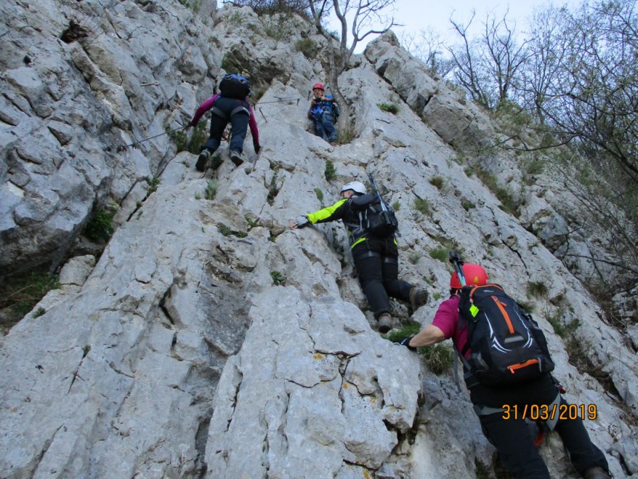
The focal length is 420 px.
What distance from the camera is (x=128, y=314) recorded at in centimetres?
479

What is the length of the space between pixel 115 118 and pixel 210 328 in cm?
432

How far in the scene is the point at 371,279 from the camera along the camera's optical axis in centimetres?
637

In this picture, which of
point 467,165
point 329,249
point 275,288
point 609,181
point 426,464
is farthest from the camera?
point 467,165

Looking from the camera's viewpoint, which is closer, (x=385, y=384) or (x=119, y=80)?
(x=385, y=384)

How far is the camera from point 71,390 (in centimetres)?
402

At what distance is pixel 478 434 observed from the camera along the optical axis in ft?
15.4

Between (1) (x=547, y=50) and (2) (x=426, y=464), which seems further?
(1) (x=547, y=50)

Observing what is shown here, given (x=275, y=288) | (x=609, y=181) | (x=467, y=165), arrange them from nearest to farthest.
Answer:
1. (x=275, y=288)
2. (x=609, y=181)
3. (x=467, y=165)

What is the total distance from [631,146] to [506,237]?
3.16 m

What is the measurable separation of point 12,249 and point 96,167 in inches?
69.5

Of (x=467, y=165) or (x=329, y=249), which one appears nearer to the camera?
(x=329, y=249)

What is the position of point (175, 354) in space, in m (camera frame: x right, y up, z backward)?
(-1.62, -1.30, -4.75)

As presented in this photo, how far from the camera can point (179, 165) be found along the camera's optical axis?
799cm

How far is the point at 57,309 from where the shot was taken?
15.4 ft

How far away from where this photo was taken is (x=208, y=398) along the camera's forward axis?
4.59m

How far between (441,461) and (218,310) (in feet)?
10.0

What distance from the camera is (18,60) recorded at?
6.13m

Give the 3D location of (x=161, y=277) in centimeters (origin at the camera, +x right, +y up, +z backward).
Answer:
(-196, -48, -527)

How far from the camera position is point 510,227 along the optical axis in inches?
397

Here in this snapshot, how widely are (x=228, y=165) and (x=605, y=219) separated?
29.1ft

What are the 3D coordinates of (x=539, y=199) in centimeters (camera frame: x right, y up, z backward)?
(604, 110, -1154)

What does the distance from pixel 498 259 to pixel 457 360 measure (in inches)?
191
